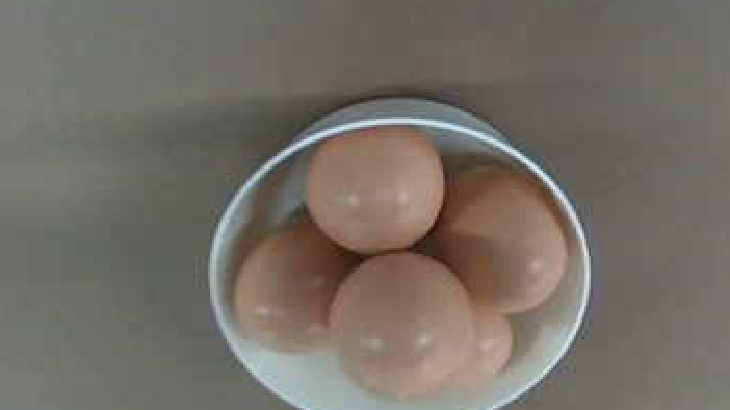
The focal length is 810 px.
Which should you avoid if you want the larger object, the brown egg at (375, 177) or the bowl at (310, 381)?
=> The brown egg.
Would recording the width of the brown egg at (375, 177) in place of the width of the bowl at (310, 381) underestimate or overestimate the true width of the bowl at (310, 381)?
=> Underestimate.
